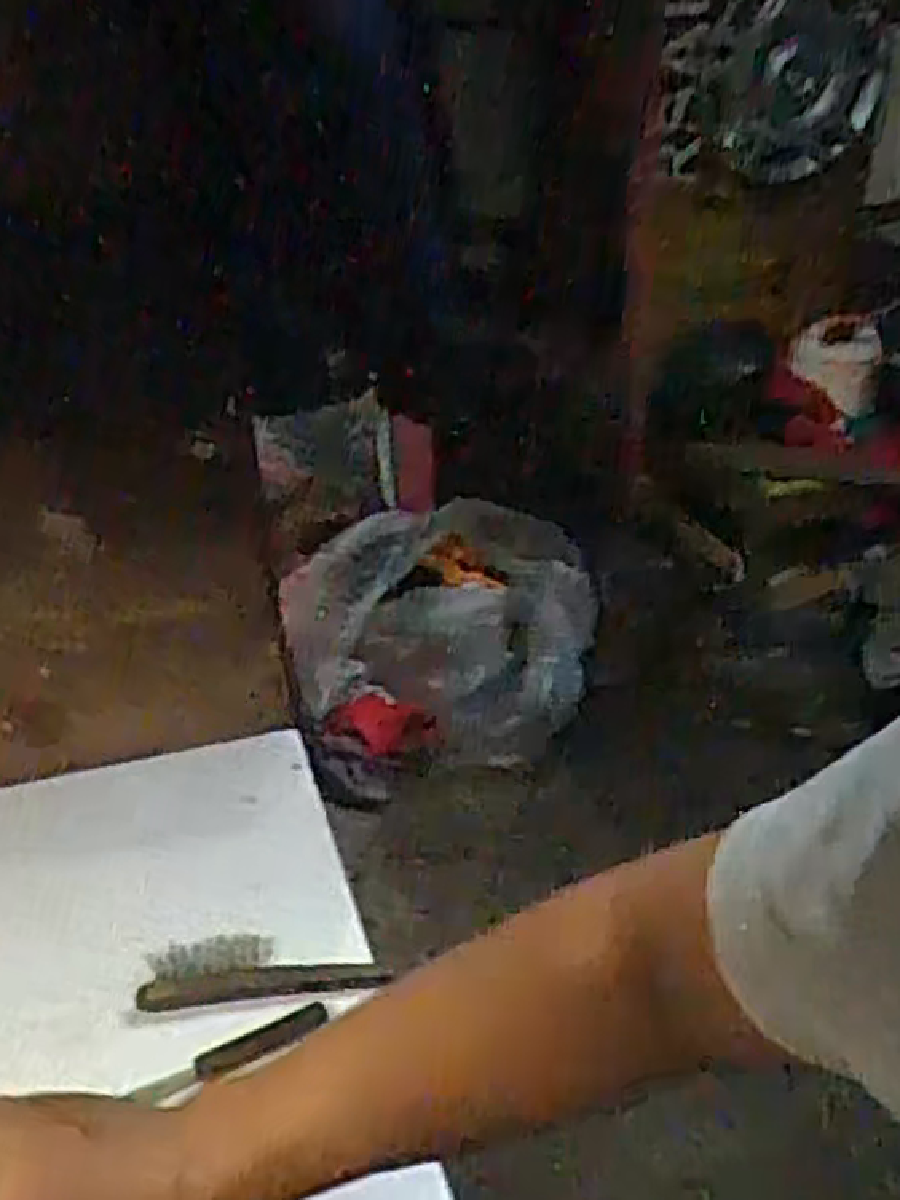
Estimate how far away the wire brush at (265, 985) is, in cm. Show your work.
Edge pixels: (135, 997), (390, 969)
Real size parallel to the image plane ≈ 20.1 cm
Size in the image = √((390 − 135)² + (997 − 969)²) = 257 px
Focal length ≈ 1140 px
Depth = focal length × real size ÷ size in the image = 1140 × 20.1 ÷ 257 = 89.2 cm
